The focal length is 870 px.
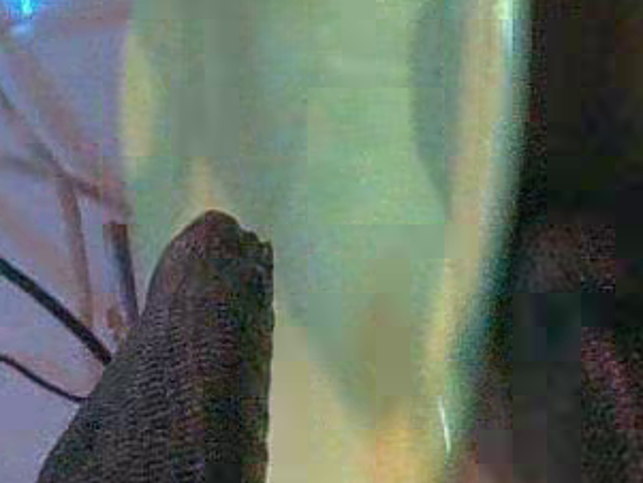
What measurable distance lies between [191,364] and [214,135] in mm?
143

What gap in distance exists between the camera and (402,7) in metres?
0.132

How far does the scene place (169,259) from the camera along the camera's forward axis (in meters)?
0.088

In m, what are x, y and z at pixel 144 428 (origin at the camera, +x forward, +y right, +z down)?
(0.067, -0.014, 0.014)

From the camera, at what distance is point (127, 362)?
75mm

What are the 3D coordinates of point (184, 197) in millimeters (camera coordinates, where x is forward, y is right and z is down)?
(232, -37, -12)

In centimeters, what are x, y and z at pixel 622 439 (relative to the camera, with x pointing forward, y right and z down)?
(6.8, 2.3, 1.5)

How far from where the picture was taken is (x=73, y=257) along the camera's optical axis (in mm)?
477

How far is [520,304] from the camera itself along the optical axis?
0.279 feet

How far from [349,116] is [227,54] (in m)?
0.058

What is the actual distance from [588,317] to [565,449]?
1.2cm

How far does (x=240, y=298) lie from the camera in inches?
3.24

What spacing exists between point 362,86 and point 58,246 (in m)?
0.362

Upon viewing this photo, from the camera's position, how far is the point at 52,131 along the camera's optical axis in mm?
464

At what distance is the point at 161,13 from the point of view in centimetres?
23.9

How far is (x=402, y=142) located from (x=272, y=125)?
1.96 inches

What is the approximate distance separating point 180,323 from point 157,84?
0.181 meters

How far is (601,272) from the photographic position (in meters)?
0.081
